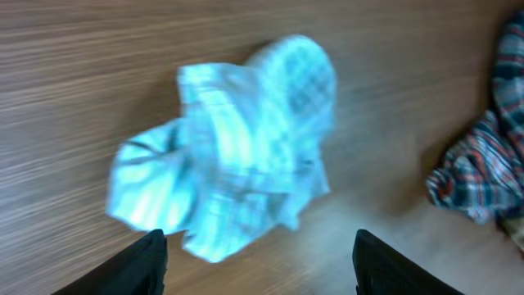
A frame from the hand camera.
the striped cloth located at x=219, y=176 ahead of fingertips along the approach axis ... 6.6 centimetres.
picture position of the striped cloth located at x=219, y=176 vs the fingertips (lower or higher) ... Higher.
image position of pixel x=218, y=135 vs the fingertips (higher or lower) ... Higher.
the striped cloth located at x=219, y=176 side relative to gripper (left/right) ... Left.
